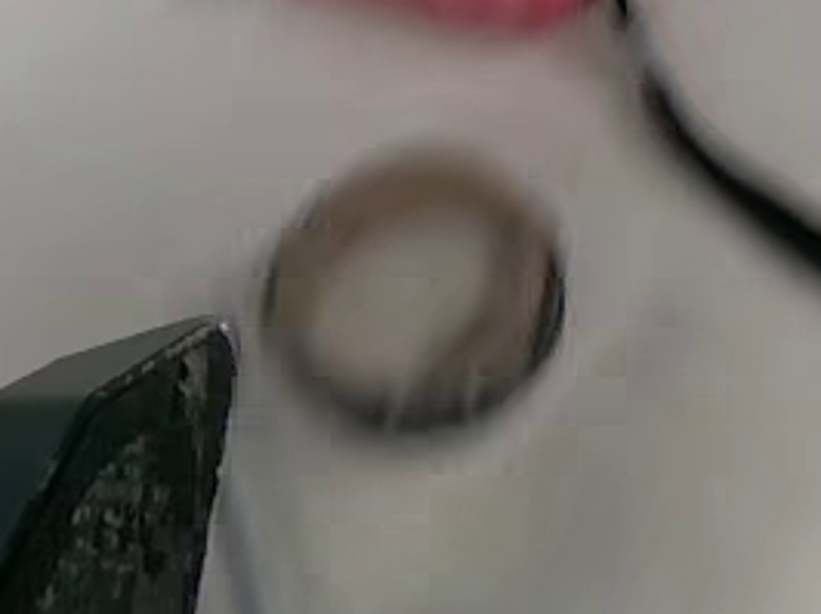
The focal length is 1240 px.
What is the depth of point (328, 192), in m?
0.17
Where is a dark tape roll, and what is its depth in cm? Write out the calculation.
Pixel: (504, 344)
Edge pixels: (315, 397), (520, 192)
Size in pixels = sqrt((520 - 315)^2 + (397 - 192)^2) = 290 px
Real size ≈ 3.9 cm
Depth = focal length * real size / size in pixels = 1240 * 3.9 / 290 = 16.7 cm
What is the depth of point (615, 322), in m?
0.16
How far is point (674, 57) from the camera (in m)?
0.18
